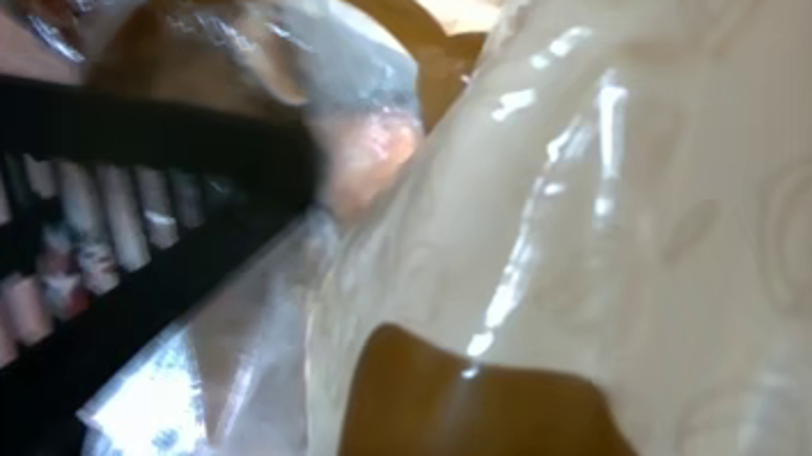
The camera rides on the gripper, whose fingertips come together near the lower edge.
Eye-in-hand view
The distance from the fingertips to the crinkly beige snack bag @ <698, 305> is 3.6cm.
